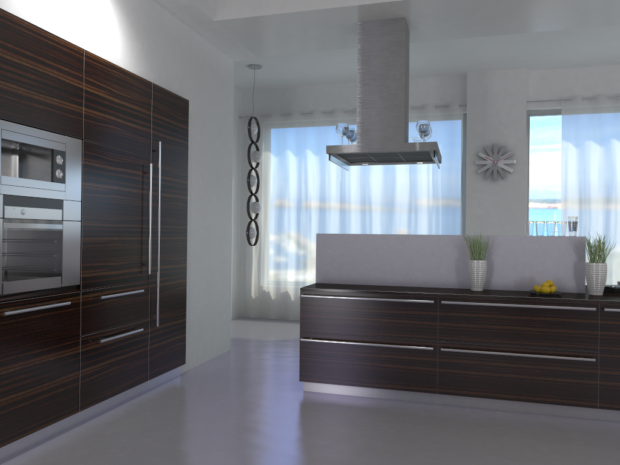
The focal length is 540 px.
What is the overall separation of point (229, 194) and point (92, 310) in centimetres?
249

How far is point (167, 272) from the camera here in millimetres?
4564

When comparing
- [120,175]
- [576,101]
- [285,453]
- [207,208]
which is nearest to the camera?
[285,453]

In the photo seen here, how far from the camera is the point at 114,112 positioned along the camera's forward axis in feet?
12.7

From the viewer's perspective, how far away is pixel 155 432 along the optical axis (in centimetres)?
348

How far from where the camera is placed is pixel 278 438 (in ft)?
11.1

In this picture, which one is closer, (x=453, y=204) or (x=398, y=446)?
(x=398, y=446)

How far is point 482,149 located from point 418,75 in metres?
1.35

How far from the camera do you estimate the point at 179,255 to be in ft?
15.6

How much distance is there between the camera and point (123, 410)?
3.89m

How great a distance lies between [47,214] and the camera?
3.25 metres

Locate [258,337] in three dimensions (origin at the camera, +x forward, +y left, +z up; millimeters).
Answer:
(6683, 644, -1307)

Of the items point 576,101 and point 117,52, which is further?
point 576,101

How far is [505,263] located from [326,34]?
106 inches

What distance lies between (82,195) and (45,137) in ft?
1.52

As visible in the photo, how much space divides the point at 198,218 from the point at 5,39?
252 cm

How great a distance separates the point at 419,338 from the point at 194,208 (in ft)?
7.96

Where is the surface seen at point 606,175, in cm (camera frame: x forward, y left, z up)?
(681, -377, 72)

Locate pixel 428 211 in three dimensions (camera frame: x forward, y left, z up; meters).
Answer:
(7.41, -1.64, 0.29)

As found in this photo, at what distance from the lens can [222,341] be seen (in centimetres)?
576

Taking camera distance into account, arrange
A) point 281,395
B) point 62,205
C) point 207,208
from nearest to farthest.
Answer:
point 62,205 → point 281,395 → point 207,208

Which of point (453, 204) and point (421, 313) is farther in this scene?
point (453, 204)

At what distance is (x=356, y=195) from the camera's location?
25.3 feet
